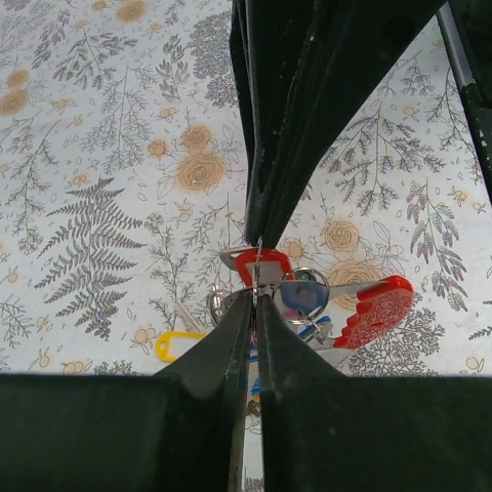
Query: If the camera panned left, would the red-tagged key seen at x=385, y=304's distance from the centre of the view grow? Return JSON.
Result: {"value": "yes"}
Query: If you walked around to the far side and faced the camera, would the yellow tag seen at x=173, y=343 be on your right or left relative to the red-tagged key seen at x=385, y=304? Return JSON.
Result: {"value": "right"}
